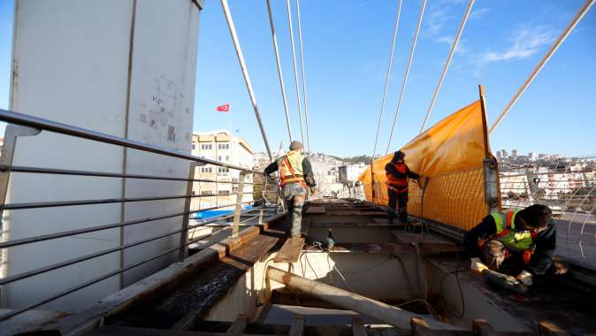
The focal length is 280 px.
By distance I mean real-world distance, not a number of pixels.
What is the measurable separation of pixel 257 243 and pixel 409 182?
4.85 m

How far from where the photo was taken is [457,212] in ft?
14.8

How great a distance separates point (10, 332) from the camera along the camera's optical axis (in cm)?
147

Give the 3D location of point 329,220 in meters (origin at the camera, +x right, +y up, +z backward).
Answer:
(0.78, -1.31, -7.03)

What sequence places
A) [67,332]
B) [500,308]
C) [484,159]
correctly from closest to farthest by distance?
[67,332]
[500,308]
[484,159]

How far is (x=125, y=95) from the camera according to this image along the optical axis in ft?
8.38

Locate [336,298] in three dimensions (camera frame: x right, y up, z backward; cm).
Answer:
(37, -125, -270)

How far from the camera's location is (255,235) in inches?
171

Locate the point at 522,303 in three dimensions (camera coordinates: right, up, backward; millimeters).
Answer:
(1804, -1092, -2270)

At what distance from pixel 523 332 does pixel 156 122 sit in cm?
334

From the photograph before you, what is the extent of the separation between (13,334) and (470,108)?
519cm

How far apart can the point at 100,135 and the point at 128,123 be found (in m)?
1.06

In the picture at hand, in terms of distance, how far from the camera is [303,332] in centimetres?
176

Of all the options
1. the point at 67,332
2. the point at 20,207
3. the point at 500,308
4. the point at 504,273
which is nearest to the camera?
the point at 20,207

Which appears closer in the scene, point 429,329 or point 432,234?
point 429,329

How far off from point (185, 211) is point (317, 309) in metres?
2.38

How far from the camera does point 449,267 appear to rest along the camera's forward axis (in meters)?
3.26

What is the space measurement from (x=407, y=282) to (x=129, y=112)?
4.01 m

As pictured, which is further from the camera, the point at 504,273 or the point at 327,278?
the point at 327,278

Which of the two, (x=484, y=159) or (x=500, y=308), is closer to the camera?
(x=500, y=308)

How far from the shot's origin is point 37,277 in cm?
243

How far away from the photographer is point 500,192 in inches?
140

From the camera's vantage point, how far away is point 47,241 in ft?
7.97
